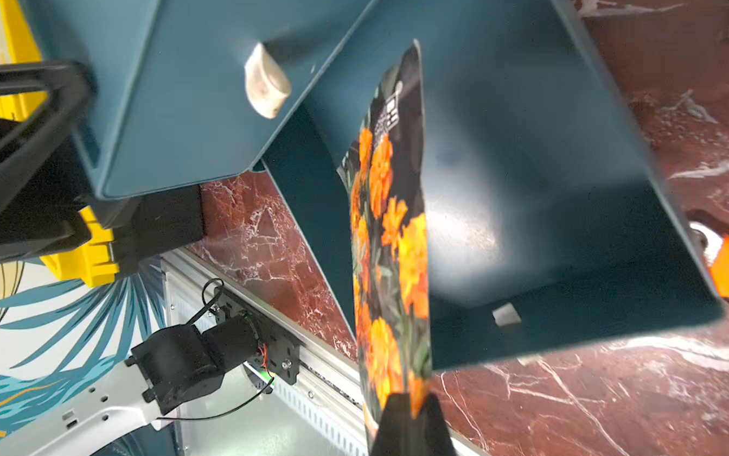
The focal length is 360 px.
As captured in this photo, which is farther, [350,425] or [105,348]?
[105,348]

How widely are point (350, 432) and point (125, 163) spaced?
43.2 centimetres

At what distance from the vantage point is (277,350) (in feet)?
1.817

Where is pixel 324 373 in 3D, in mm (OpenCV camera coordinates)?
(-49, 177, 508)

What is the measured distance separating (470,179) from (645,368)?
182mm

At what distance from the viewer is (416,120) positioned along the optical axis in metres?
0.091

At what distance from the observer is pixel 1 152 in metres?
0.172

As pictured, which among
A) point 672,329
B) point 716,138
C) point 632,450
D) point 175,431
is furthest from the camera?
point 175,431

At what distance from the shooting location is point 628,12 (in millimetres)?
198

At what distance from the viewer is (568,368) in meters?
0.282

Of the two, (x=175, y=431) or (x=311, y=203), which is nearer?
(x=311, y=203)

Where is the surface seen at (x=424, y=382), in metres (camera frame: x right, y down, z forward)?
(0.014, 0.033, 0.085)

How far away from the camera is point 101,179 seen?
0.559 ft

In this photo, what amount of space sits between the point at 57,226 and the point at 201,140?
0.366 ft

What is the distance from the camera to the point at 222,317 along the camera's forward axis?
24.66 inches

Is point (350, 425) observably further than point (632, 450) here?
Yes

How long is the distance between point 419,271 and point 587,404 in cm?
28.1

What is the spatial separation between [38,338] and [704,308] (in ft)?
2.866

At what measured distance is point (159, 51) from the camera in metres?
0.120

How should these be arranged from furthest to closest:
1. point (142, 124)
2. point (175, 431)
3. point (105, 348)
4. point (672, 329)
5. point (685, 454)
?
point (175, 431) > point (105, 348) > point (685, 454) > point (142, 124) > point (672, 329)

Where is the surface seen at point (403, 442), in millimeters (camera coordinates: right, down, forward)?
(9, 41, 78)

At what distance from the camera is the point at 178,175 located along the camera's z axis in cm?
19.6

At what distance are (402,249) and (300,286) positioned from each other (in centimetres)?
42.1
